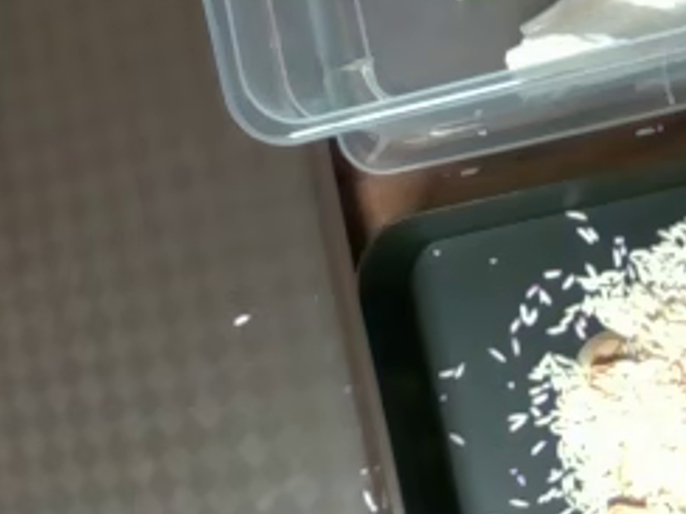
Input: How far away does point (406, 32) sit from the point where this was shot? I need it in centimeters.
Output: 34.5cm
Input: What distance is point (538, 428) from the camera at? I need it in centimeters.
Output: 33.8cm
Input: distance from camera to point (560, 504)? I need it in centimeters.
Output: 33.6cm
